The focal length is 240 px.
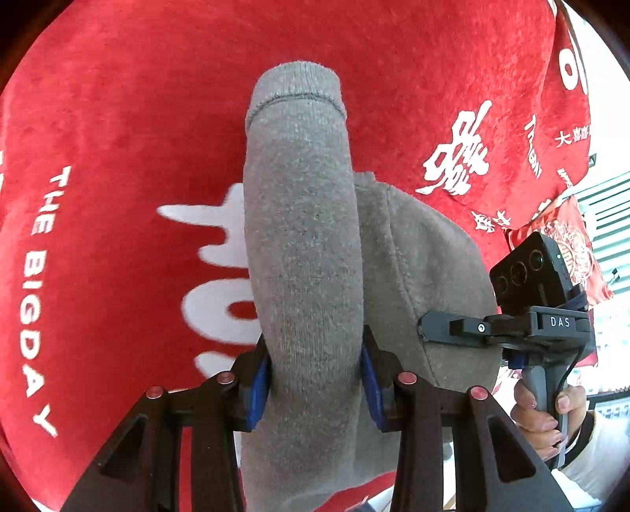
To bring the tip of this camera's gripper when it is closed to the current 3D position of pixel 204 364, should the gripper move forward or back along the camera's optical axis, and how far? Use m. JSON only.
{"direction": "forward", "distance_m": 0.044}

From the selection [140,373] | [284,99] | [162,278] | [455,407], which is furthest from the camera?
[162,278]

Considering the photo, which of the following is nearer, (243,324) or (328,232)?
(328,232)

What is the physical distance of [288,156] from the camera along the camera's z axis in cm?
8.3

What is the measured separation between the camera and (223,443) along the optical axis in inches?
1.88

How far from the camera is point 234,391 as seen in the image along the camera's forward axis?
6.9 centimetres

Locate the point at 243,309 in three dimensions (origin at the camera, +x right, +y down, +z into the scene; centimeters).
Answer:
(-6.3, 3.6, 20.2)

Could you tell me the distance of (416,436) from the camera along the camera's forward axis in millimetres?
48

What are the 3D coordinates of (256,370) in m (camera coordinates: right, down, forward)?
(-0.022, 0.036, 0.079)

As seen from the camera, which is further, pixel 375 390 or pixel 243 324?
pixel 243 324

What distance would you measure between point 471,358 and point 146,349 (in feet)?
0.770

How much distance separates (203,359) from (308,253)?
0.498 feet

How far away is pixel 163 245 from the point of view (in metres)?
0.185

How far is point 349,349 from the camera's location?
8.7cm

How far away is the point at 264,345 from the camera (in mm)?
96

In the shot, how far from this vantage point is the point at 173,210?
19.4cm

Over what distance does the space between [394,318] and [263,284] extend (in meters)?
0.079

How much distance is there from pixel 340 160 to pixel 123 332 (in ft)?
0.658

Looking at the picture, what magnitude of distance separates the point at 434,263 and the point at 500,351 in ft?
0.271

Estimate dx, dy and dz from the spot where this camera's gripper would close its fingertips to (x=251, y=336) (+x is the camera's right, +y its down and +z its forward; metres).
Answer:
(-0.057, 0.024, 0.067)

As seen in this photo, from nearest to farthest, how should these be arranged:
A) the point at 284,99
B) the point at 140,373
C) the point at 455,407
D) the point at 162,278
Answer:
the point at 455,407, the point at 284,99, the point at 140,373, the point at 162,278

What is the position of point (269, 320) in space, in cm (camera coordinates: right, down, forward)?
(-1.7, 1.9, 8.7)

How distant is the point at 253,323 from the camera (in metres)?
0.202

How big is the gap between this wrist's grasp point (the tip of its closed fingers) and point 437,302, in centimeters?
7.4

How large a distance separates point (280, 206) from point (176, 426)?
88 mm

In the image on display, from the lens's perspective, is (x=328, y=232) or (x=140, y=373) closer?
(x=328, y=232)

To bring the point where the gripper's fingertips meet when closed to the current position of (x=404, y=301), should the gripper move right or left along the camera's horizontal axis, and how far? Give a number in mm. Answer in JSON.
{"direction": "right", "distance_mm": 50}
